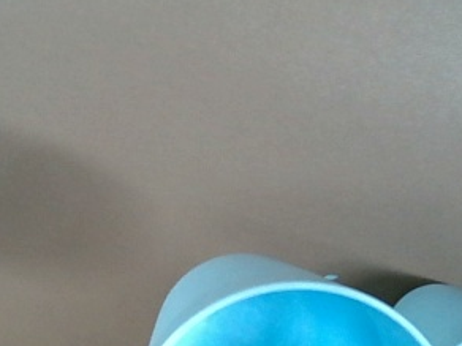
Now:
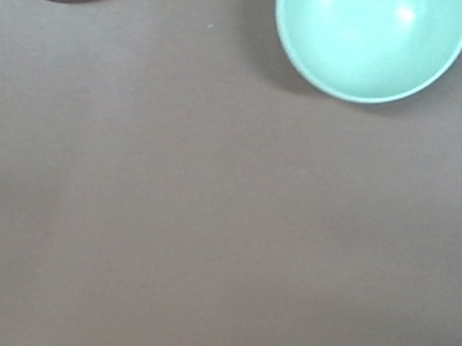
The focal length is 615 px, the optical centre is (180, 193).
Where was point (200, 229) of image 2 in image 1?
out of view
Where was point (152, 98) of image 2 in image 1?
out of view
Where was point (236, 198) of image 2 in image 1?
out of view
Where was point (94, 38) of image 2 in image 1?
out of view
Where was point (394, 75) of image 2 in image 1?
out of view
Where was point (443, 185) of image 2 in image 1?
out of view
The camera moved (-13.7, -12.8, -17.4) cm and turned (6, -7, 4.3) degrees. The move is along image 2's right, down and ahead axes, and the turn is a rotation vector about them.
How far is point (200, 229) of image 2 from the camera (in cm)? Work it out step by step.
In image 1: out of view, so can't triangulate
Depth by eye ~ 51.7 cm
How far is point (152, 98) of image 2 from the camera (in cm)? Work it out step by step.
In image 1: out of view, so can't triangulate
Depth by eye ~ 50.5 cm
